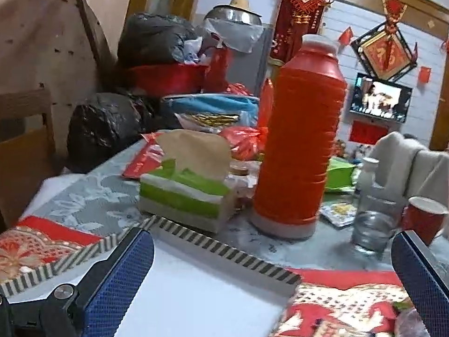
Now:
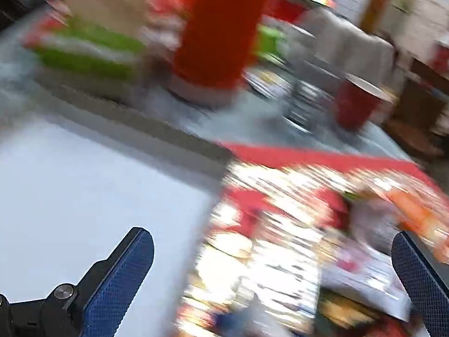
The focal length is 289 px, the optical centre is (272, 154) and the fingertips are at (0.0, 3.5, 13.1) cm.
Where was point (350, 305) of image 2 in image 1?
out of view
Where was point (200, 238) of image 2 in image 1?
out of view
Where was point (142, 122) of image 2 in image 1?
[225, 250]
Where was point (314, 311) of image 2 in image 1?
out of view
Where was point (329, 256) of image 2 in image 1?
out of view
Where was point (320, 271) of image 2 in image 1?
out of view
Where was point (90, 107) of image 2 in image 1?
[183, 235]
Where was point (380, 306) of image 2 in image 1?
out of view
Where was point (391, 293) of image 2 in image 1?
out of view
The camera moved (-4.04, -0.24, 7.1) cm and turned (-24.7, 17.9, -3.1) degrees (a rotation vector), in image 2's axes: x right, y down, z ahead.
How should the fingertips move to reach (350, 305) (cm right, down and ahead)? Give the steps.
In image 1: out of view, so can't triangulate
Depth by eye ≈ 19.6 cm
Right of the camera ≈ 6.1 cm
Down from the camera ≈ 11.8 cm
From the fingertips = (right, down, depth) - fingertips = (6.1, 11.8, 19.6) - (0.0, 3.5, 13.1) = (6.1, 8.3, 6.5) cm
Between the fingers? no
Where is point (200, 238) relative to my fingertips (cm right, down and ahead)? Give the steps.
In image 1: out of view, so can't triangulate
Depth by eye ≈ 22.2 cm
Right of the camera ≈ -5.8 cm
Down from the camera ≈ 6.8 cm
From the fingertips = (right, down, depth) - fingertips = (-5.8, 6.8, 22.2) - (0.0, 3.5, 13.1) = (-5.8, 3.3, 9.1) cm
Between the fingers? no
